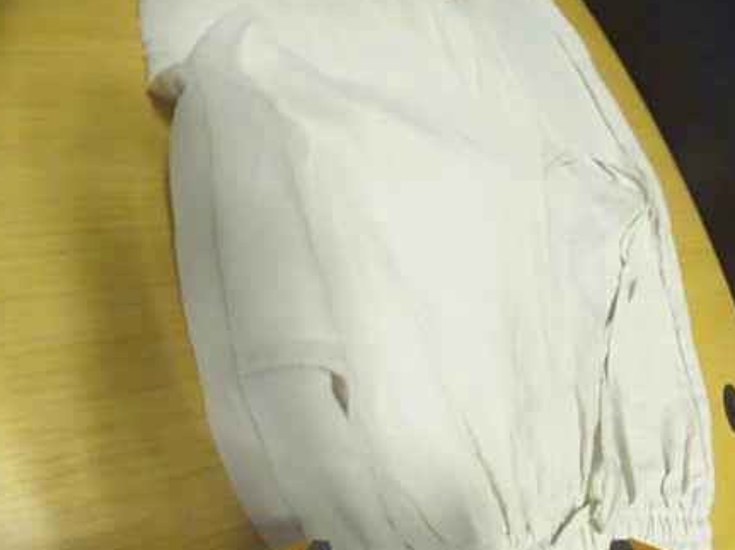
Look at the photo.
<question>Could you tell me how far apart the spot at pixel column 370, row 121 and the trousers at column 418, row 252 really are? No need to be exact.</question>
<answer>3 inches</answer>
<question>Guess how far the spot at pixel column 589, row 431 is from the lens. No need to be exact.</question>
<answer>10 inches</answer>
<question>How far does the trousers at column 418, row 252 lie from the point of view of this shot? No need to be exact.</question>
<answer>10 inches</answer>
<question>I want to know how far the spot at pixel column 282, row 508 is from the camera. No need to be exact.</question>
<answer>6 inches</answer>
